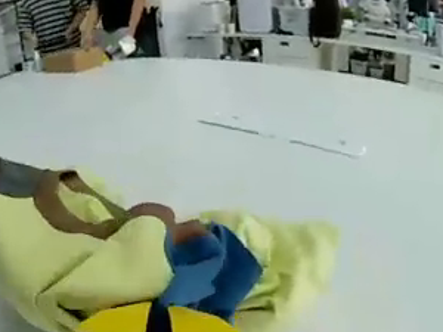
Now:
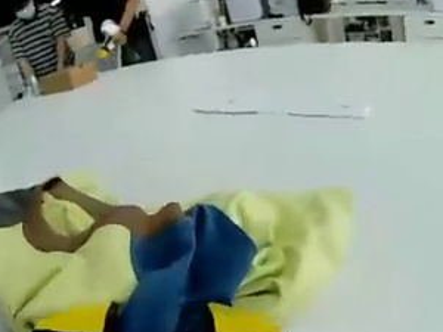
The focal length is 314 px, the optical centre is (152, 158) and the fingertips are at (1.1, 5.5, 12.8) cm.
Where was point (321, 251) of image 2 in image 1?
[309, 279]
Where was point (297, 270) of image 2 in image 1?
[290, 293]
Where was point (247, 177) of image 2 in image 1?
[245, 198]
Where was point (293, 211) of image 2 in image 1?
[285, 239]
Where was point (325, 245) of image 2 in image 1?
[312, 274]
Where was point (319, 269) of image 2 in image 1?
[307, 295]
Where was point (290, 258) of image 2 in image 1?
[284, 282]
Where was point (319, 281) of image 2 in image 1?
[307, 305]
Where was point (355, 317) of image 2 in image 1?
out of view
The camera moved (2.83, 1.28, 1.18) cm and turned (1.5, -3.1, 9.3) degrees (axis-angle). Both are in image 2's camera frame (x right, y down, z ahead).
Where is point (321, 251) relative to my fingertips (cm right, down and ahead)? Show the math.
Match in image 1: (309, 279)
Lens distortion: too large to triangulate
Estimated depth ≈ 17.4 cm
Right of the camera ≈ 10.8 cm
Down from the camera ≈ 5.9 cm
From the fingertips = (right, down, depth) - fingertips = (10.8, 5.9, 17.4) - (1.1, 5.5, 12.8) = (9.7, 0.4, 4.6) cm
Between the fingers? no
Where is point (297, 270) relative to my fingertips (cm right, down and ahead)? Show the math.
Match in image 1: (290, 293)
Lens distortion: too large to triangulate
Estimated depth ≈ 16.4 cm
Right of the camera ≈ 8.6 cm
Down from the camera ≈ 6.7 cm
From the fingertips = (right, down, depth) - fingertips = (8.6, 6.7, 16.4) - (1.1, 5.5, 12.8) = (7.5, 1.2, 3.6) cm
Between the fingers? no
